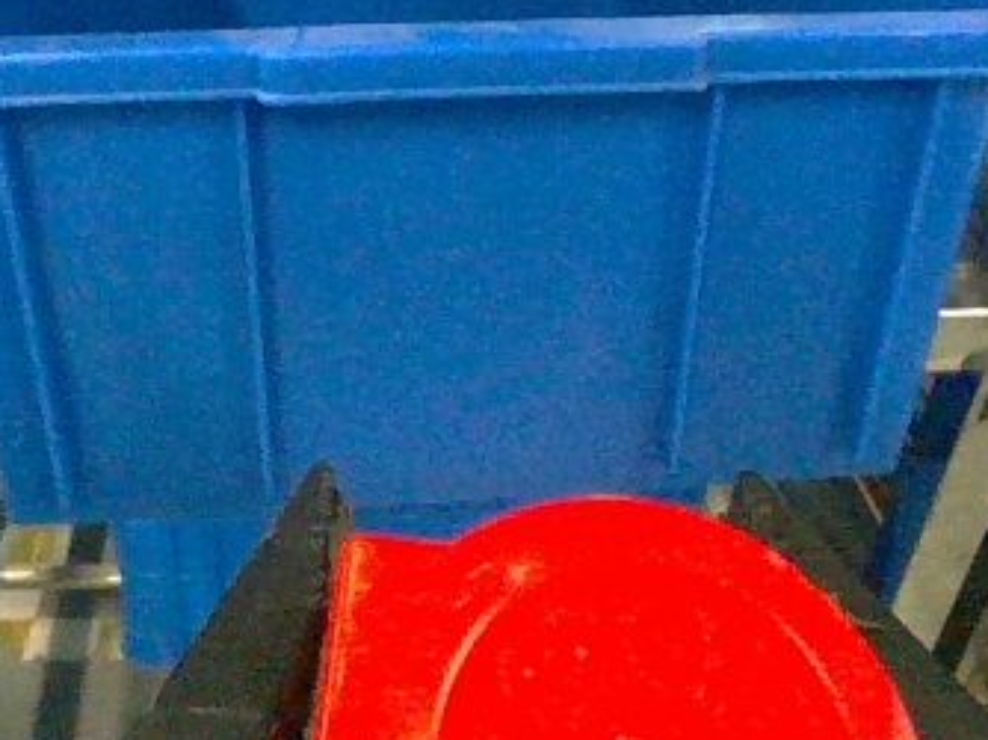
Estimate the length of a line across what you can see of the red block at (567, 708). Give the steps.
Physical span ≈ 3.2 cm
Endpoints: (317, 708), (906, 708)
Apparent span = 906 - 317 = 589 px
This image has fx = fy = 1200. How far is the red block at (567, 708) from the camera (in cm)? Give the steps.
Depth = focal length · physical span / apparent span = 1200 · 3.2 / 589 = 6.5 cm
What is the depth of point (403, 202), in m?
0.34
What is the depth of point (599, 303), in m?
0.37
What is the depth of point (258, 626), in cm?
7.6
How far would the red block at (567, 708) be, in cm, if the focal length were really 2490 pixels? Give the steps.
Depth = focal length · physical span / apparent span = 2490 · 3.2 / 589 = 13.5 cm
